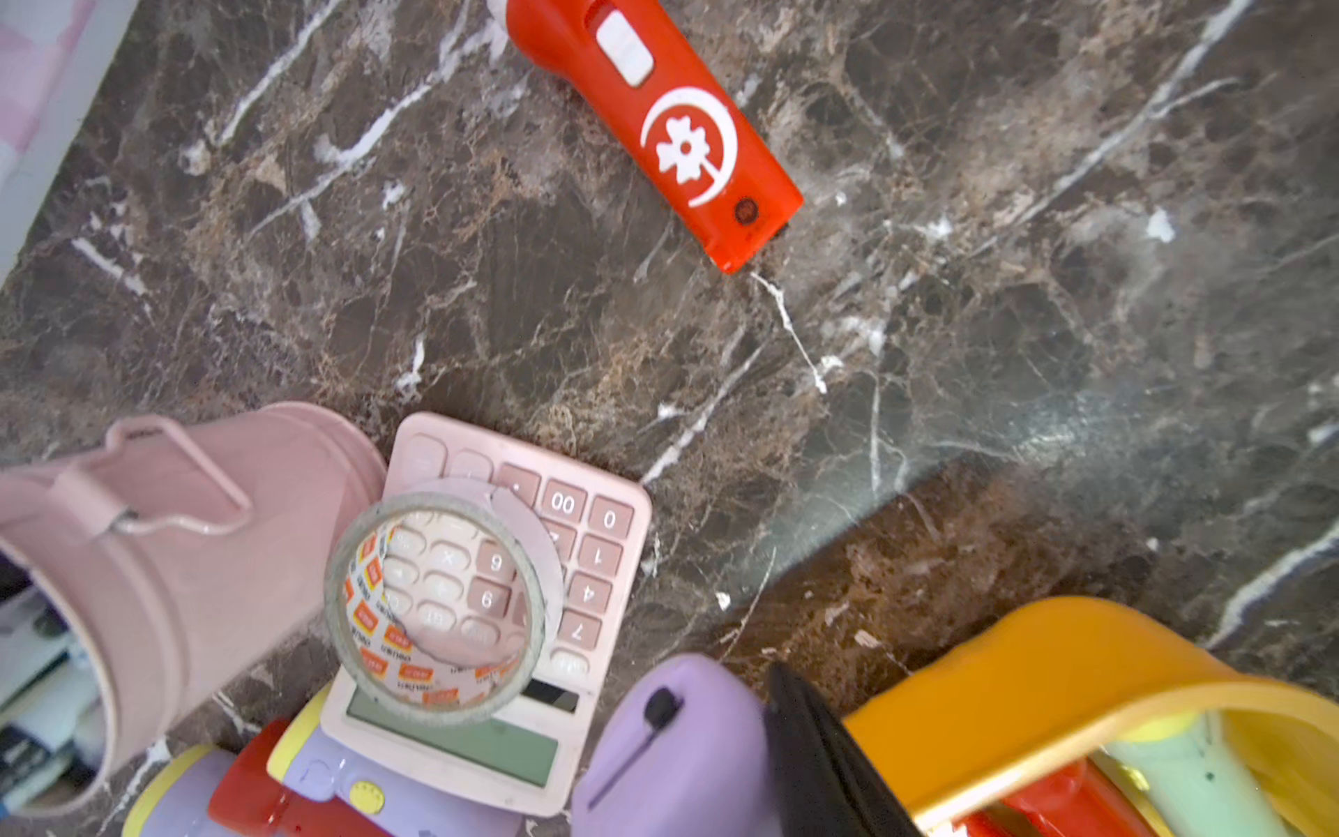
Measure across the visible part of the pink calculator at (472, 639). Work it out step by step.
True size ≈ 14.7 cm
Endpoints: (429, 784), (532, 445)
Size in the image = √((532 − 429)² + (784 − 445)²) = 354 px
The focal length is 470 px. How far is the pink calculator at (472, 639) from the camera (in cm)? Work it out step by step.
Distance = focal length × true size / size in the image = 470 × 14.7 / 354 = 19.5 cm
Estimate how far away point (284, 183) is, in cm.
20.2
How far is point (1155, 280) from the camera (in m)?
0.181
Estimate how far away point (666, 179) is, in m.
0.171
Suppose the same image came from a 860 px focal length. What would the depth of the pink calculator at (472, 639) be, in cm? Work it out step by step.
Distance = focal length × true size / size in the image = 860 × 14.7 / 354 = 35.7 cm
